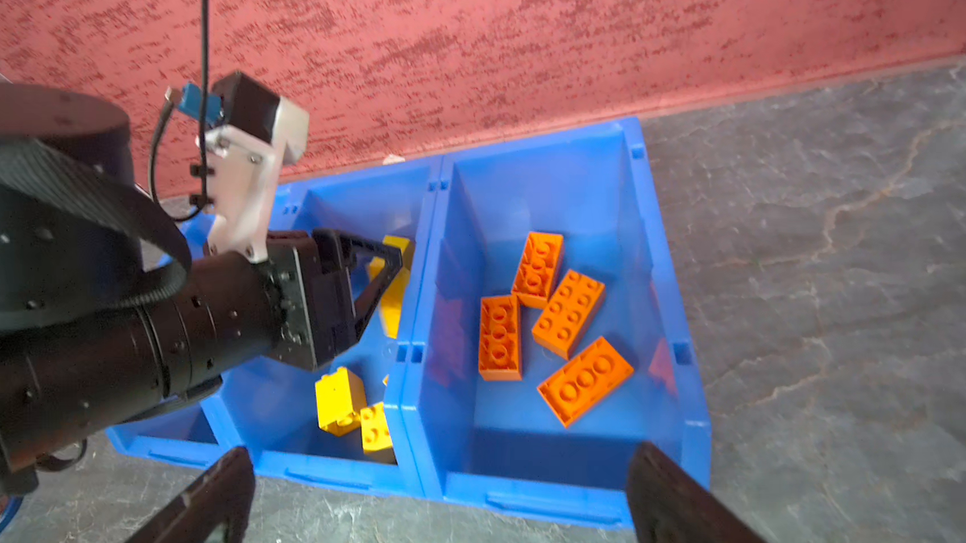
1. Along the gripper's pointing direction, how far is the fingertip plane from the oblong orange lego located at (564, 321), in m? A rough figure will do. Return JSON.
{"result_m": 0.19}
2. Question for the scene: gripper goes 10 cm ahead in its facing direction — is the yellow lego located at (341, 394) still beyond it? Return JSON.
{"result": true}
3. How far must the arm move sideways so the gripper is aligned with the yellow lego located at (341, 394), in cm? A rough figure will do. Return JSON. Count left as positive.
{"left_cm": 8}
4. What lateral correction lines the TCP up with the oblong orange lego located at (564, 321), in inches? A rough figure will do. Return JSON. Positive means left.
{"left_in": -4}
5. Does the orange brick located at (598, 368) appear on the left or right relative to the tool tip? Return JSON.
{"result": "right"}
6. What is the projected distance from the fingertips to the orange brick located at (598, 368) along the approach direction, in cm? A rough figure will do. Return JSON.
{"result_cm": 16}
